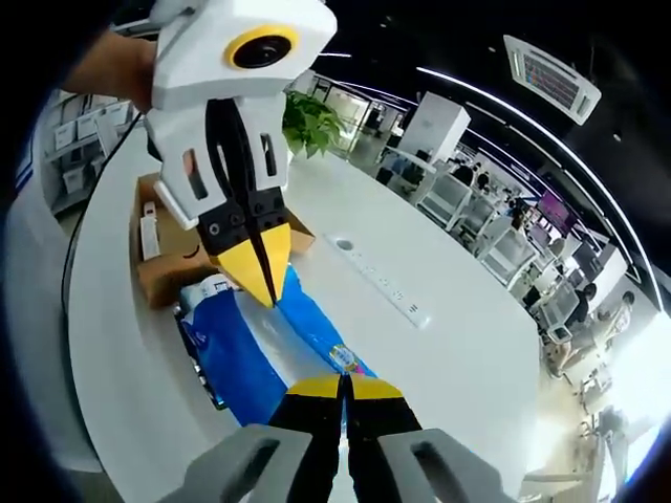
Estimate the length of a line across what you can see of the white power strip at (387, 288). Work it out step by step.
True size ≈ 28.7 cm
Endpoints: (333, 236), (426, 324)
Size in the image = √((426 - 333)² + (324 - 236)²) = 128 px
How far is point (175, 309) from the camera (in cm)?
24.4
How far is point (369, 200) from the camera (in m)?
0.795
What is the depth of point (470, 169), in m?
2.037
